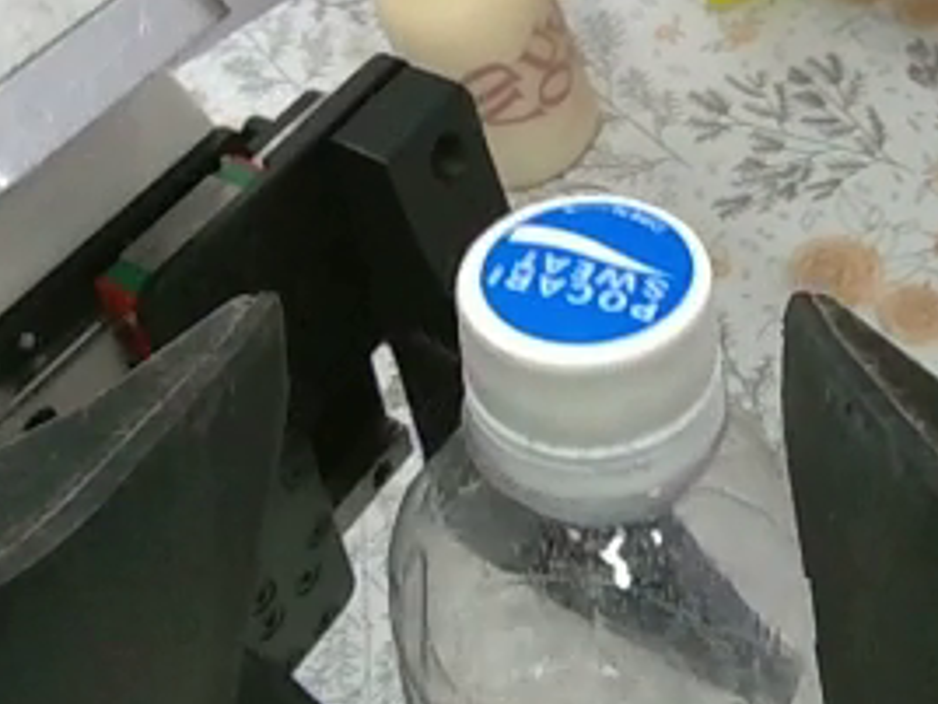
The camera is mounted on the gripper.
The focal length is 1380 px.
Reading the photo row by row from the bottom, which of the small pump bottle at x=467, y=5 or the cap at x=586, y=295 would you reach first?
The cap.

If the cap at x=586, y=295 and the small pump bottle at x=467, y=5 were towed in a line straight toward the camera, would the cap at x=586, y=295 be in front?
Yes.

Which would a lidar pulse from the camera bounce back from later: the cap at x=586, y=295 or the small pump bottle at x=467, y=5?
The small pump bottle.

